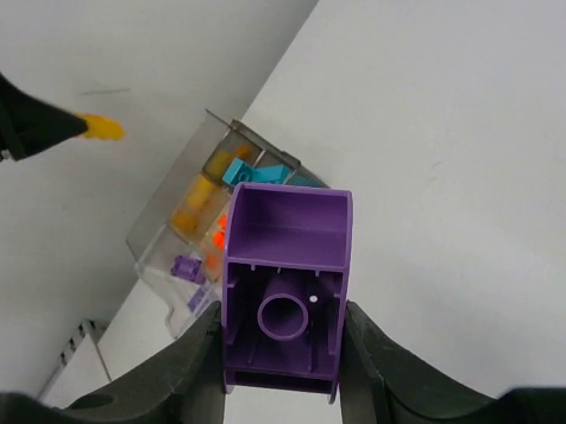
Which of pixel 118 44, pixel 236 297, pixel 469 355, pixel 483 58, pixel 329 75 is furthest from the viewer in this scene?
pixel 118 44

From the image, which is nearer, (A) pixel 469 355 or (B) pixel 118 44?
(A) pixel 469 355

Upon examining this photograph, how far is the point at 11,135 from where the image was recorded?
44.6 centimetres

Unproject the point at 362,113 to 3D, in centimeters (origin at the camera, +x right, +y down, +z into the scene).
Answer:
(9.3, -11.6, 55.7)

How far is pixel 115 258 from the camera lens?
80.6cm

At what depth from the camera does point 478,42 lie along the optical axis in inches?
19.16

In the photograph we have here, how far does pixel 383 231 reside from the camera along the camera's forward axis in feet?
1.54

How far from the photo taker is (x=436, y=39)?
526mm

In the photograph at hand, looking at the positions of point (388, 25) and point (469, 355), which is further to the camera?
point (388, 25)

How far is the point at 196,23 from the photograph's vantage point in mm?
727

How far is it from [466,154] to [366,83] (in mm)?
180

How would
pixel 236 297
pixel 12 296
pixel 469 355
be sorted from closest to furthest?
pixel 236 297
pixel 469 355
pixel 12 296

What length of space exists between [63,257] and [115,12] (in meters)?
0.38

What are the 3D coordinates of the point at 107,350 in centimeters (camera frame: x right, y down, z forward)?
(-27.1, 21.5, 71.0)

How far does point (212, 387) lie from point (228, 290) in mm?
27

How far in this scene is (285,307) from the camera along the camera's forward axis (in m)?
0.13

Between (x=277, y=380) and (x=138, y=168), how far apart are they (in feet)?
2.26

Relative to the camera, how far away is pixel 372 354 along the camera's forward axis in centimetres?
9.6

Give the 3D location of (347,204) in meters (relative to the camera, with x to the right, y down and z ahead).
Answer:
(0.018, -0.002, 0.128)

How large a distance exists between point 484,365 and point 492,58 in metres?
0.30

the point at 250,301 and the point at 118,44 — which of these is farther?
the point at 118,44

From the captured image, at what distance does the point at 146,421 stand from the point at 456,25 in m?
0.55

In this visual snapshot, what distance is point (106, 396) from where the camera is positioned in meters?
0.07
